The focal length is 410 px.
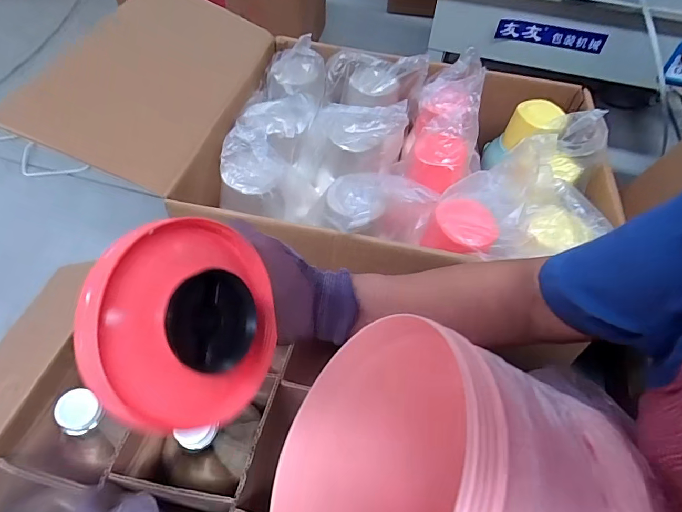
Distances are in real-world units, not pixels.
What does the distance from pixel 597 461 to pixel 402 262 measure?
390 mm

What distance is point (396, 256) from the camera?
0.573 m

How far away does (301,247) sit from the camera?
59.6 cm

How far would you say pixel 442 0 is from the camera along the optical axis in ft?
3.501

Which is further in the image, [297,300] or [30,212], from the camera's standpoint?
[30,212]

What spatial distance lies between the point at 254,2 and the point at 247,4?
2.7cm

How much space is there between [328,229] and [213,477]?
13.73 inches

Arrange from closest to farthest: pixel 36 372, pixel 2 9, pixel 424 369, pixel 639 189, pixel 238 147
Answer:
pixel 424 369 → pixel 36 372 → pixel 238 147 → pixel 639 189 → pixel 2 9

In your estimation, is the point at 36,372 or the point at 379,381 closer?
the point at 379,381

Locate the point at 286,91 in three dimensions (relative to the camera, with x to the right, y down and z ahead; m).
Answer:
(-0.108, -0.323, 0.807)

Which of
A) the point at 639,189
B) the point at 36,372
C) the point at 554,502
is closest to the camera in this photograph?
the point at 554,502

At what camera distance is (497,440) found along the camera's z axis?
166 millimetres

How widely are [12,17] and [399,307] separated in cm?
228.0

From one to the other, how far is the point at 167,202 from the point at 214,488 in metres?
0.387

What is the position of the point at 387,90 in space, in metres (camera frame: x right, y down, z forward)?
(0.091, -0.324, 0.803)

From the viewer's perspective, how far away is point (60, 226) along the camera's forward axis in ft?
3.532

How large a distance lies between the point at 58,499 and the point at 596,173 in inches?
35.23

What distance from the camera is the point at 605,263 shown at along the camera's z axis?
0.304 meters

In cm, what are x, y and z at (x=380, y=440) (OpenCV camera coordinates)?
(2.7, 12.6, 27.8)

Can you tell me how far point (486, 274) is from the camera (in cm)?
37.8

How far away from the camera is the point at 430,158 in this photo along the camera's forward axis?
710mm

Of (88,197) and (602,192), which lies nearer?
(602,192)

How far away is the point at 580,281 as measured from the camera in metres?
0.315
